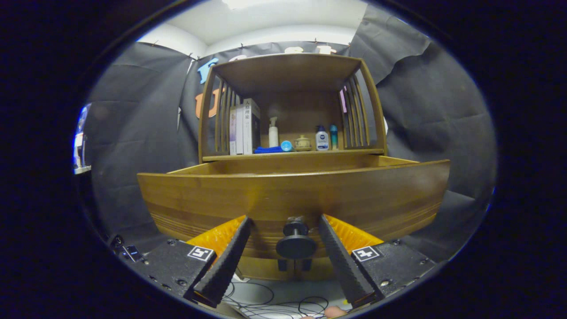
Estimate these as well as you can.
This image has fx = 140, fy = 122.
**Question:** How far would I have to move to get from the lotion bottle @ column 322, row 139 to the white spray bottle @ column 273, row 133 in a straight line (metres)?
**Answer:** 0.230 metres

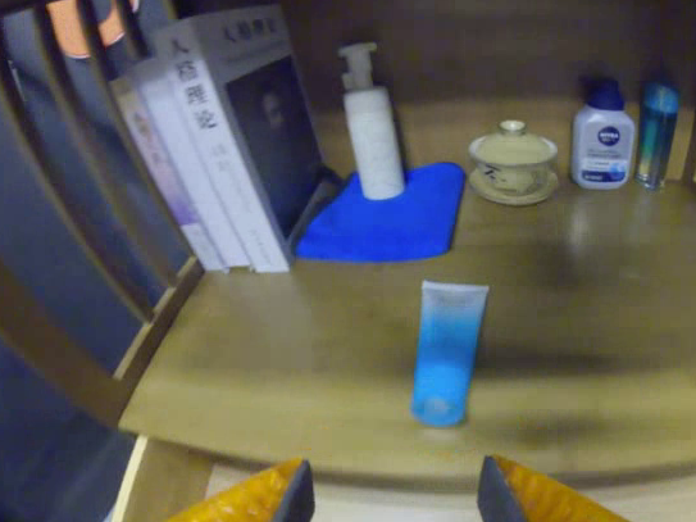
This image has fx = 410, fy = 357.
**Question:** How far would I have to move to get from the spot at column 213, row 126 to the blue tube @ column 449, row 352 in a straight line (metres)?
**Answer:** 0.240 metres

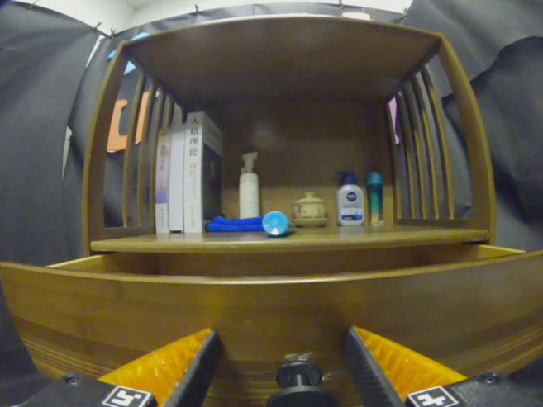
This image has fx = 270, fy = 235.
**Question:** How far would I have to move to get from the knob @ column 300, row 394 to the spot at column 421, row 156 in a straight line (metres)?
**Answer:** 0.508 metres

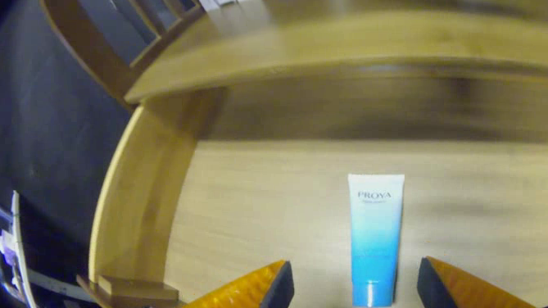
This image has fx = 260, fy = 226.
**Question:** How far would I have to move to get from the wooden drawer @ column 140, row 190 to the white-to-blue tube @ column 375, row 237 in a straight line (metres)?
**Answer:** 0.235 metres

